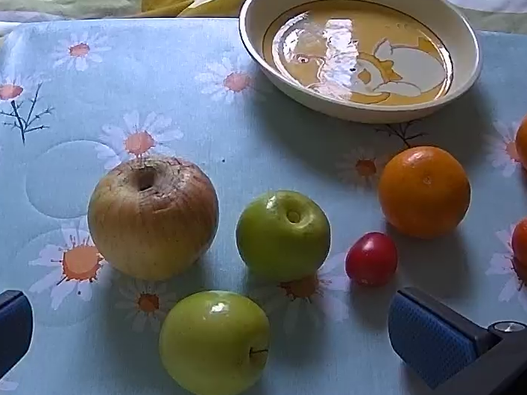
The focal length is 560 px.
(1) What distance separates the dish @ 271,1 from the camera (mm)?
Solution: 480 mm
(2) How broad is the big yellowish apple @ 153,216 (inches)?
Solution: 2.8 in
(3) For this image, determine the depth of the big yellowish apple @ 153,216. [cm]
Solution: 28.6 cm
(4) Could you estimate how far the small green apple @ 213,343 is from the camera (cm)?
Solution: 25.5 cm
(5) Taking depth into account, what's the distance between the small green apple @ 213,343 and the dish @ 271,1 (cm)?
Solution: 32.8 cm
